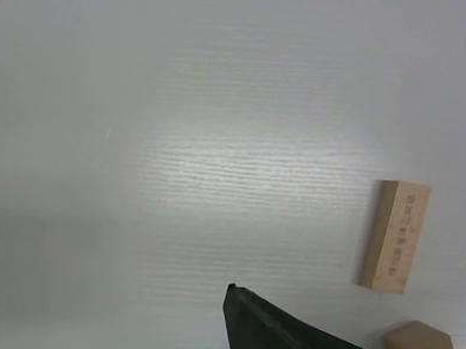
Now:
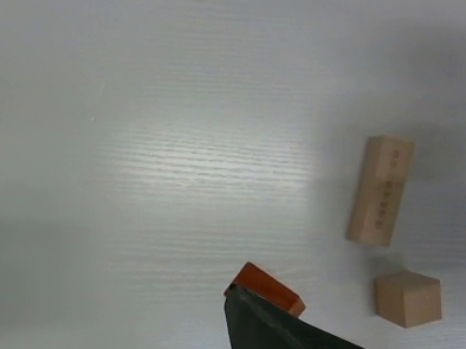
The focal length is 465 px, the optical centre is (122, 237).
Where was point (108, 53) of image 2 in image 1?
[112, 102]
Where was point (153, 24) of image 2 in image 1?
[157, 72]
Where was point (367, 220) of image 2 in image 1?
[379, 267]
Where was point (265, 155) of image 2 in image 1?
[273, 200]
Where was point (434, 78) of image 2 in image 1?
[454, 120]
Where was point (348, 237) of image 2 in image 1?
[360, 283]
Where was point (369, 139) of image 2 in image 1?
[384, 183]
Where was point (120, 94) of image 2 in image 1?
[124, 141]
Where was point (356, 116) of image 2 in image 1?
[369, 160]
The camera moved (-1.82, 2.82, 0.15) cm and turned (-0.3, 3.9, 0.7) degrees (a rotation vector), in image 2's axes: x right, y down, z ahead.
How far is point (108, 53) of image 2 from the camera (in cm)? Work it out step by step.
In image 1: (112, 102)
Lens distortion: small
With the camera's turn undone = (112, 102) rotated by (0.3, -3.9, -0.7) degrees = (79, 99)
Shift in y = 99 - 53 = 46 px
Pixels from centre = 99 - 237 = -138 px
Depth = (focal length * move down - pixels from centre * move ahead) / shift = (465 * 2.82 - (-138) * 0.15) / 46 = (1311.3 - (-20.7)) / 46 = 1332 / 46 = 29.0 cm
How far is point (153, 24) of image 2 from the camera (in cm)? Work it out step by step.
In image 1: (157, 72)
Lens distortion: small
With the camera's turn undone = (157, 72) rotated by (0.3, -3.9, -0.7) degrees = (123, 69)
Shift in y = 69 - 24 = 45 px
Pixels from centre = 69 - 237 = -168 px
Depth = (focal length * move down - pixels from centre * move ahead) / shift = (465 * 2.82 - (-168) * 0.15) / 45 = (1311.3 - (-25.2)) / 45 = 1336.5 / 45 = 29.7 cm
